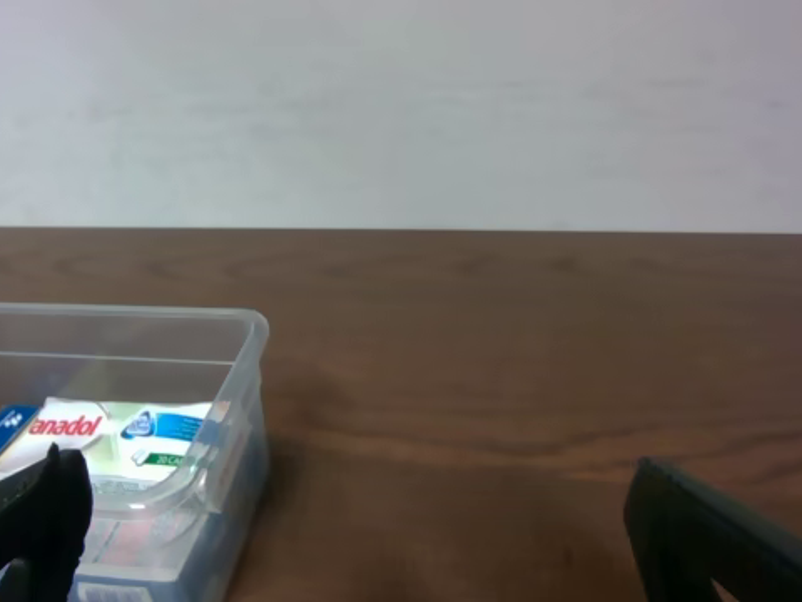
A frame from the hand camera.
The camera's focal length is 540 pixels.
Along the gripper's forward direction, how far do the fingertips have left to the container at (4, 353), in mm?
About 220 mm along the axis.
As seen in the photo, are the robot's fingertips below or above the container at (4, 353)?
The robot's fingertips appear below the container at (4, 353) in the photo.
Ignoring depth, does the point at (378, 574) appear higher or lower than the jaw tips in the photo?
The point at (378, 574) is lower in the photo.
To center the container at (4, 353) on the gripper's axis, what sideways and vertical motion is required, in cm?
To center the container at (4, 353) on the tool axis, the gripper moves 22.4 cm to the left and 10.1 cm down.
